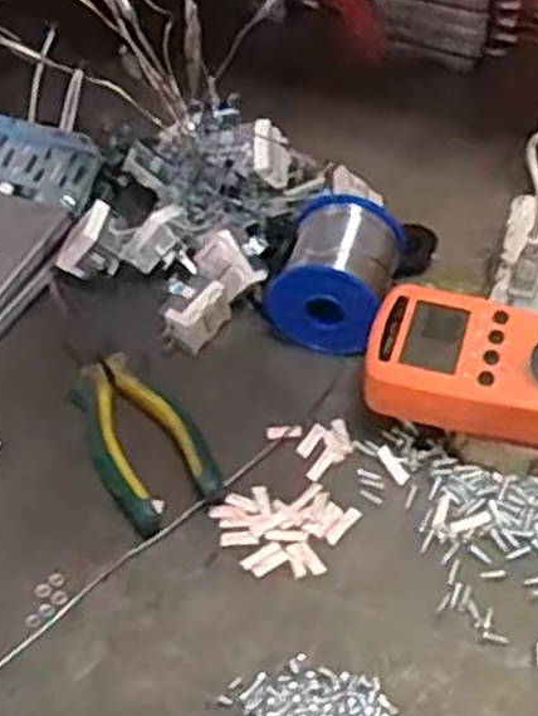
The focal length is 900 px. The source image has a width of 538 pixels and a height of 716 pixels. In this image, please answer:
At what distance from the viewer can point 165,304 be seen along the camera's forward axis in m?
0.53

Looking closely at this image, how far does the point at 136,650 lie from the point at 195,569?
0.161 feet

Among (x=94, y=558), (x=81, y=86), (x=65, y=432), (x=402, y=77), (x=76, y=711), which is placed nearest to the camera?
(x=76, y=711)

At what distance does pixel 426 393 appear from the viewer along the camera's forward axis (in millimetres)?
438

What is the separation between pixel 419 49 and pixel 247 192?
0.23 metres

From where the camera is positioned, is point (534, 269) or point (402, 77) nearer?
point (534, 269)

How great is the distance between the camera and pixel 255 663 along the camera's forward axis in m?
0.41

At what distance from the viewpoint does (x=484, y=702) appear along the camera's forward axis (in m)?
0.40

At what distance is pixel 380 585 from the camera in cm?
43.6

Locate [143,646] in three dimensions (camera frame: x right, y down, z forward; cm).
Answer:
(-6.0, 13.9, 42.6)

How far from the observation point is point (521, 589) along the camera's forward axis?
0.43 meters

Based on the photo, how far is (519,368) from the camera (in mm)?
435

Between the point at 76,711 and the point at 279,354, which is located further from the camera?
the point at 279,354

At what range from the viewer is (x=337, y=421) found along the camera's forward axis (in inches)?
19.59

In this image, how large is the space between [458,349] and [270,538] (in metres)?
0.13

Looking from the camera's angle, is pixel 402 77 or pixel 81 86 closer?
pixel 81 86

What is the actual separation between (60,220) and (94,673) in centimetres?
27.4

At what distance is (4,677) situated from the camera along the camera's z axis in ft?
1.37

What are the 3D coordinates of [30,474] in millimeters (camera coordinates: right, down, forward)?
(-126, 63, 483)

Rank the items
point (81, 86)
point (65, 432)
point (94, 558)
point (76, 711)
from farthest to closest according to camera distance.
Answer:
point (81, 86) > point (65, 432) > point (94, 558) > point (76, 711)

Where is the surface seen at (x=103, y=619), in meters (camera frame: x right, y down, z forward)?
(-0.080, 0.128, 0.434)

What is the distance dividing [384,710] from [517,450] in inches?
5.87

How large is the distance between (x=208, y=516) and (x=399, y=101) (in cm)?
42.3
